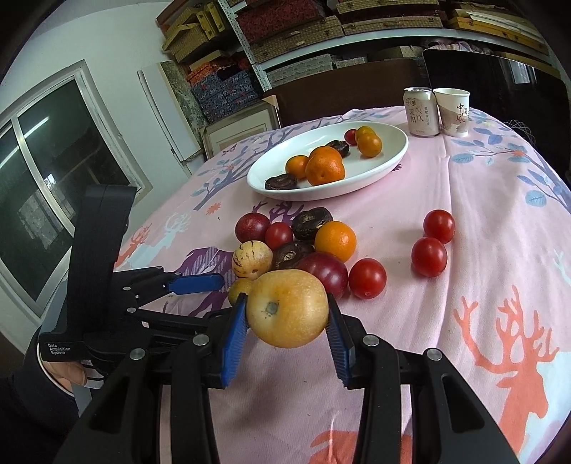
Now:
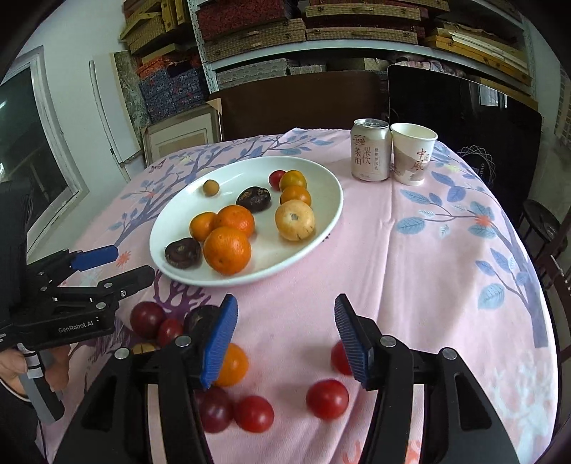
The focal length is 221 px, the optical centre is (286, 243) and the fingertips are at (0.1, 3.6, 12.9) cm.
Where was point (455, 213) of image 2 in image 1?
[495, 151]
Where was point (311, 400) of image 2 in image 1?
[416, 257]
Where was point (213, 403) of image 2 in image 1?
[325, 266]
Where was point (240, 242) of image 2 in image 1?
[336, 163]
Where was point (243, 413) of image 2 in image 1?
[358, 275]
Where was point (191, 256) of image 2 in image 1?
[291, 182]
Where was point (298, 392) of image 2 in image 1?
[401, 263]
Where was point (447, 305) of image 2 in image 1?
[502, 201]
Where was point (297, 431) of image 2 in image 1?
[406, 299]
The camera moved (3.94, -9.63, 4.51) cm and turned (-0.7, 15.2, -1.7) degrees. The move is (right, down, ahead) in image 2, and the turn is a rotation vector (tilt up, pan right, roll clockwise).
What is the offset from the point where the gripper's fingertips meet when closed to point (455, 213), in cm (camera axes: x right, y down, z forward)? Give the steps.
In image 1: (495, 151)
Lens distortion: too large to triangulate
Estimated depth ≈ 22.8 cm
Right of the camera ≈ 22.4 cm
Down from the camera ≈ -4.0 cm
From the fingertips = (right, down, depth) − fingertips = (22.4, -4.0, 22.8) − (0.1, 3.6, 12.9) = (22.3, -7.6, 9.9) cm
Between the fingers? no
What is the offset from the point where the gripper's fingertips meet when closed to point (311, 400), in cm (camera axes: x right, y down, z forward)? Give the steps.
In image 1: (416, 257)
Lens distortion: too large to triangulate
Estimated depth ≈ 11.9 cm
Right of the camera ≈ 1.7 cm
Down from the camera ≈ 10.4 cm
From the fingertips = (right, down, depth) − fingertips = (1.7, 10.4, 11.9) − (0.1, 3.6, 12.9) = (1.6, 6.8, -1.0) cm
Between the fingers? no
